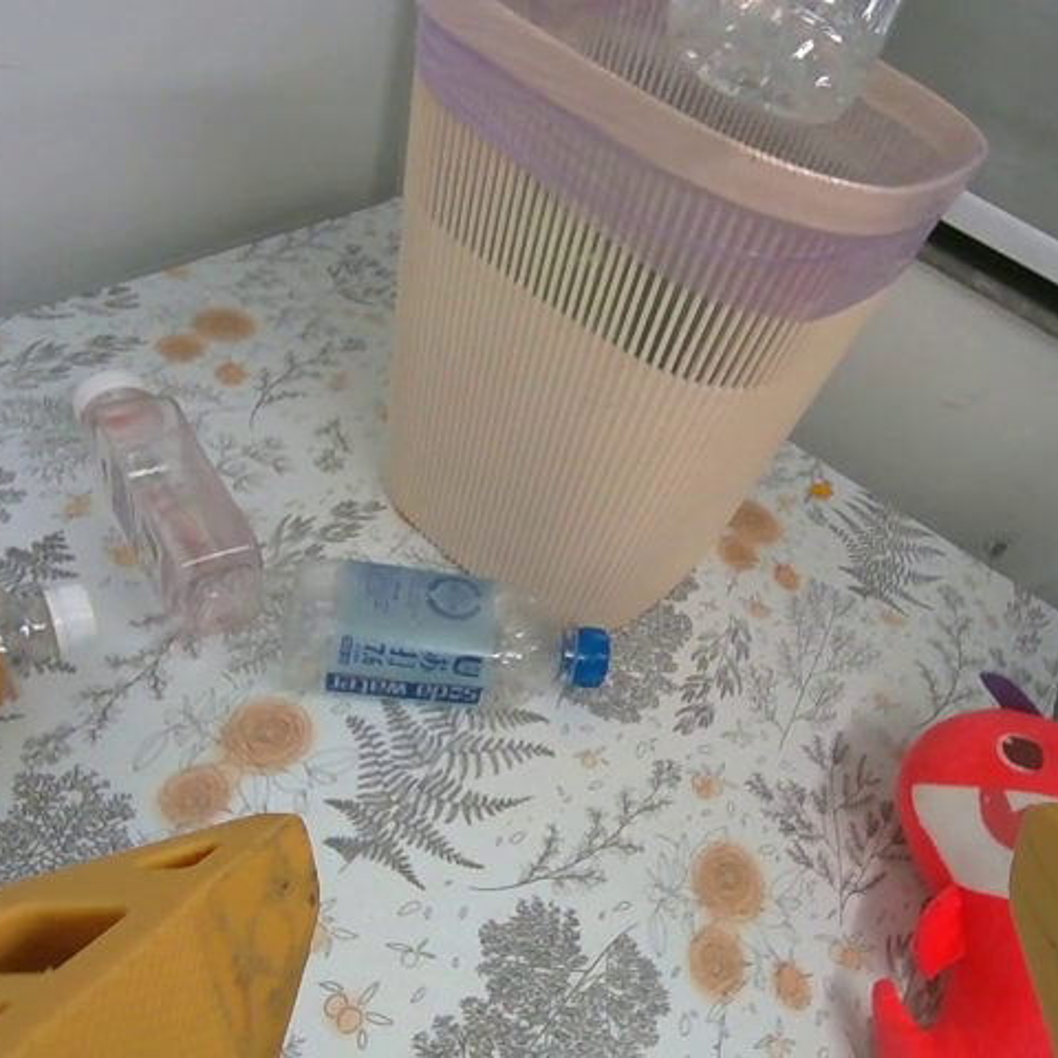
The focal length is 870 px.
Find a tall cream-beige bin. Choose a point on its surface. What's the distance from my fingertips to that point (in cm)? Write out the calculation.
Where the fingertips would meet: at (662, 852), depth ≈ 9.3 cm
Tall cream-beige bin: at (646, 263), depth ≈ 33.2 cm
Forward = object depth - fingertip depth = 33.2 - 9.3 = 23.9 cm
Right of the fingertips ≈ -0.1 cm
Down from the fingertips ≈ -13.7 cm
Total distance = √(forward² + right² + down²) = √(23.9² + (-0.1)² + (-13.7)²) = 27.5 cm
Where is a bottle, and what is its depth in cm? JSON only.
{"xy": [177, 512], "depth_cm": 40.3}
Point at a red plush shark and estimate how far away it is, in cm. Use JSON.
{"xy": [986, 765], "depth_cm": 43.6}
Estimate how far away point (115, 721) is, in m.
0.391
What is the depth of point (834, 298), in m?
0.366
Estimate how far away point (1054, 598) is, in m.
0.842
